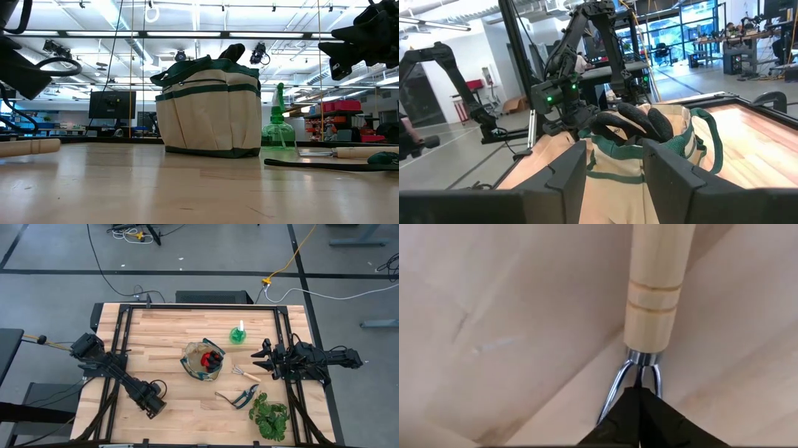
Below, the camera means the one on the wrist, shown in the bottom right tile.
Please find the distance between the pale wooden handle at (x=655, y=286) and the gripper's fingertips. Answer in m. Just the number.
0.053
